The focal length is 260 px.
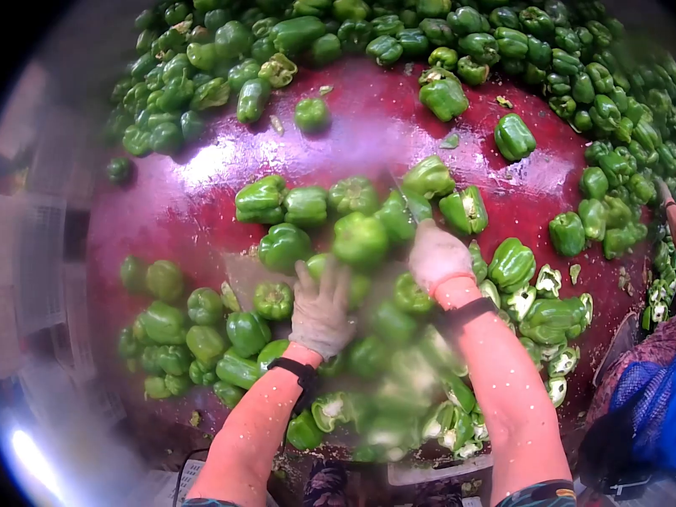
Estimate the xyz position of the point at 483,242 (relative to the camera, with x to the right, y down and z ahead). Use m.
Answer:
(0.275, -0.025, 0.440)

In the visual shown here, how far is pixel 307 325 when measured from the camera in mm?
387

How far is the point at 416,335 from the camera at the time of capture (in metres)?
0.416

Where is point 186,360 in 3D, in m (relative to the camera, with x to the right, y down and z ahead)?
(-0.351, 0.233, 0.481)

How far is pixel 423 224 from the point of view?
14.00 inches

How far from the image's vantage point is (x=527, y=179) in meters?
0.433

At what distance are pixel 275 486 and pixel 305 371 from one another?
3.111ft

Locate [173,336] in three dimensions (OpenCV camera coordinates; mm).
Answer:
(-341, 160, 434)

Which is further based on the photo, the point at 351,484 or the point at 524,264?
the point at 351,484

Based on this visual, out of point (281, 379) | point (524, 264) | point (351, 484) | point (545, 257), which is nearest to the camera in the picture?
point (281, 379)

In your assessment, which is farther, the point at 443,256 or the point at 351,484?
the point at 351,484

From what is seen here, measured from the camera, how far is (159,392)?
46.7 cm

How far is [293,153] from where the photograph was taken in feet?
1.586

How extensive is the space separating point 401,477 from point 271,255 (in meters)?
0.666

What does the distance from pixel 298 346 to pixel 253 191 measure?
0.846 ft

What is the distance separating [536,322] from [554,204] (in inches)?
10.68

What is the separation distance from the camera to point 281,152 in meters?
0.488

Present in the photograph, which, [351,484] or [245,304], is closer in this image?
[245,304]

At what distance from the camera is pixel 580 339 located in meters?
0.396

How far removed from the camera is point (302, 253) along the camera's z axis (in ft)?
1.375

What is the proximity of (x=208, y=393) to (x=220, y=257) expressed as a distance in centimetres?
33.3

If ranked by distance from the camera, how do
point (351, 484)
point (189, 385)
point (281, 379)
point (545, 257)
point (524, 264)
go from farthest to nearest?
1. point (351, 484)
2. point (189, 385)
3. point (545, 257)
4. point (524, 264)
5. point (281, 379)

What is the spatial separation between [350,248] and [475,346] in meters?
0.229
